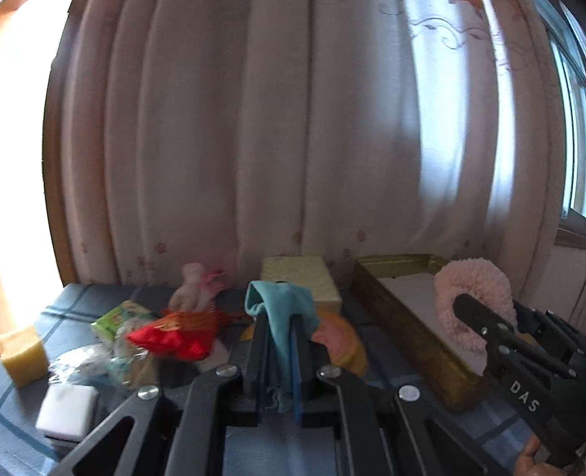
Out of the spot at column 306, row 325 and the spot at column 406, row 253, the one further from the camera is the spot at column 406, row 253.
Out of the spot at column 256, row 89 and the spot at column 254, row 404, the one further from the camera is the spot at column 256, row 89.
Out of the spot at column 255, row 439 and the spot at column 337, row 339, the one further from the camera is the spot at column 337, row 339.
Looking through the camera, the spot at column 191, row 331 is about eighteen centimetres away.
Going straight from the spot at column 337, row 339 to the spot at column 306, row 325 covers eleven centimetres.
